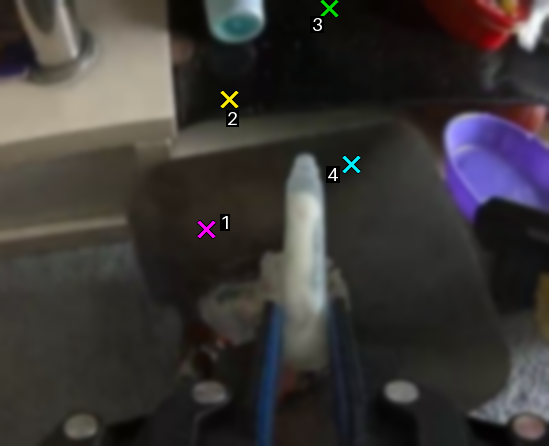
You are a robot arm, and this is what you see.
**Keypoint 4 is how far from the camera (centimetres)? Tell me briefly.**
Maybe 24.5 cm.

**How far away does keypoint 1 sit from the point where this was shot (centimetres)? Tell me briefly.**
Somewhere near 21.7 cm.

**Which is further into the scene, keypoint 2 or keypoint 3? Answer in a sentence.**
Keypoint 3 is the farther one.

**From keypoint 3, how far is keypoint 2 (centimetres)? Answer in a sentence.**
The distance is about 13.1 cm.

